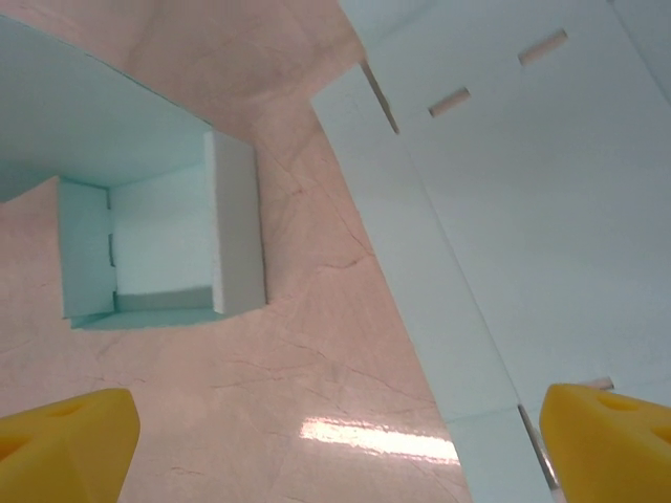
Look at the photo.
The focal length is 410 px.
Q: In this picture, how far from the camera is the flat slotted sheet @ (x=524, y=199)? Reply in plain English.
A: 0.187 m from the camera.
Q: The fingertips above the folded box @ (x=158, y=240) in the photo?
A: No.
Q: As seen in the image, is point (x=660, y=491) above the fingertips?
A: No.
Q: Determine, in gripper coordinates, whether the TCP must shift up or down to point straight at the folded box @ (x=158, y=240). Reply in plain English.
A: You'd move down.
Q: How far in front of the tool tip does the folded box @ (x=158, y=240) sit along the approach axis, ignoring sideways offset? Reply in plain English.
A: About 0.205 m.
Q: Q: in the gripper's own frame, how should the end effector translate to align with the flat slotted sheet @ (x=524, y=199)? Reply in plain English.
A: It needs 0.087 m right and 0.012 m up.
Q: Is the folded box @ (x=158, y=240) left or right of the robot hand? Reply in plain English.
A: It's left for the folded box @ (x=158, y=240).
